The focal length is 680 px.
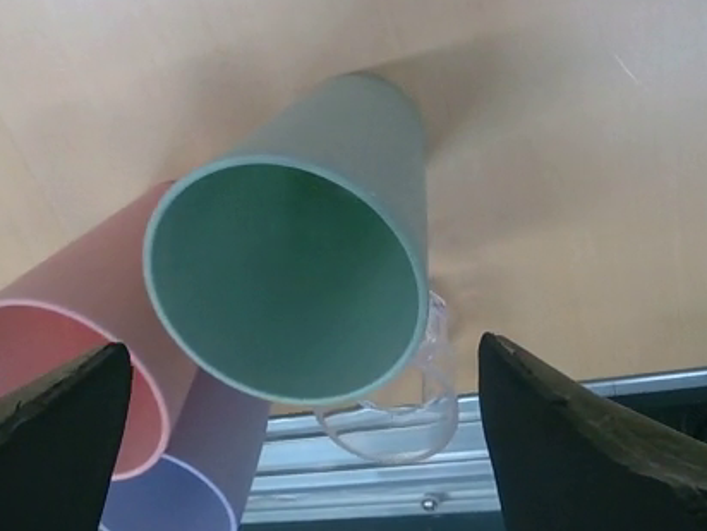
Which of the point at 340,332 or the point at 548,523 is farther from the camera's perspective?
the point at 340,332

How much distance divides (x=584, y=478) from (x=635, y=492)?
1.5cm

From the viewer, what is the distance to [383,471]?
42.0 cm

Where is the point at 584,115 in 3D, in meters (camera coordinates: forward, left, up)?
(0.288, -0.097, 0.063)

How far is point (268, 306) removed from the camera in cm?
24.3

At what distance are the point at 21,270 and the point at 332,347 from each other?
0.244 m

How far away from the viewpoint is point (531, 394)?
0.363ft

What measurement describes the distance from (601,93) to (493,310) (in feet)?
0.383

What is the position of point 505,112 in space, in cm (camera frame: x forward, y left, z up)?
(29.3, -6.5, 6.5)

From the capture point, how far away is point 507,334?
35.1cm

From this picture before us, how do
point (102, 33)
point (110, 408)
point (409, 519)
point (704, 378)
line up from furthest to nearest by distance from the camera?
point (409, 519)
point (704, 378)
point (102, 33)
point (110, 408)

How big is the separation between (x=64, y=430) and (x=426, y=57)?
0.225 meters

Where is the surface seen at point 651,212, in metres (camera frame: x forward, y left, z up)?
(0.305, -0.132, 0.024)

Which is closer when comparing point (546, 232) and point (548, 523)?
point (548, 523)

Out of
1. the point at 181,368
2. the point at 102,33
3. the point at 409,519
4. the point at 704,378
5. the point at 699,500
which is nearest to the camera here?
the point at 699,500

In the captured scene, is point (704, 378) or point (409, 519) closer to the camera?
point (704, 378)

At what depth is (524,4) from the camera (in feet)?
0.886

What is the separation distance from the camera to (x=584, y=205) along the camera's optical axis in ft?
1.013

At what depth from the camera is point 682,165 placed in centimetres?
29.2

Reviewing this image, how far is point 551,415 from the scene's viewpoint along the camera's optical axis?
3.97 inches

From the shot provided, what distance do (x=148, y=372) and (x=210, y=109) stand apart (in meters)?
0.138

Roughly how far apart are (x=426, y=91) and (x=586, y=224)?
0.313ft

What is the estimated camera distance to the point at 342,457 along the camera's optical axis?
42.0 cm
